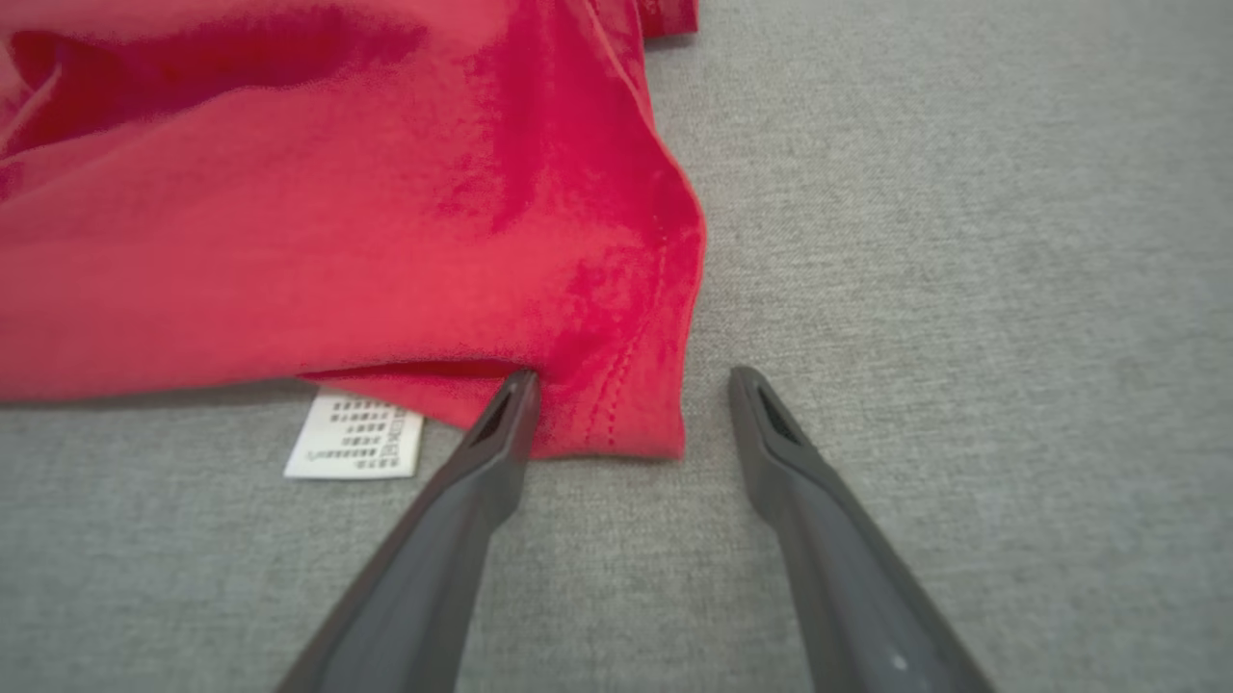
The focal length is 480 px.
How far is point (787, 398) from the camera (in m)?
0.098
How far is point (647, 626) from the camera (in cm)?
8.2
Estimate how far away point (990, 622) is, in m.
0.077
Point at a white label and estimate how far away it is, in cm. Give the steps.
Position in the image: (354, 434)
Edge pixels: (348, 479), (366, 398)
Size in pixels = √((366 - 348)² + (479 - 398)²) = 83 px
Actual size ≈ 1.8 cm
Depth = focal length · actual size / size in pixels = 480 · 1.8 / 83 = 10.4 cm
